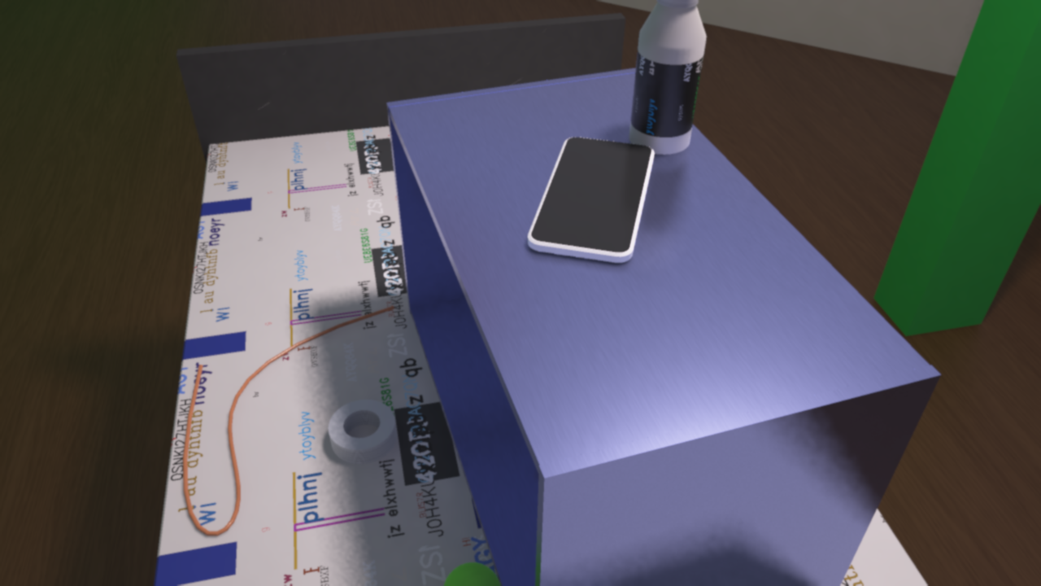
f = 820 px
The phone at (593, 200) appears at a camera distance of 585 millimetres.
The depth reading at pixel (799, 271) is 538 millimetres.
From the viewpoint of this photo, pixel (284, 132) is 1137 millimetres away.
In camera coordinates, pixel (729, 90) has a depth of 2863 millimetres.
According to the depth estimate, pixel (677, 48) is 594 millimetres from the camera.
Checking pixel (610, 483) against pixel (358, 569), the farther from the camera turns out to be pixel (358, 569).
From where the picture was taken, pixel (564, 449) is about 424 millimetres away.
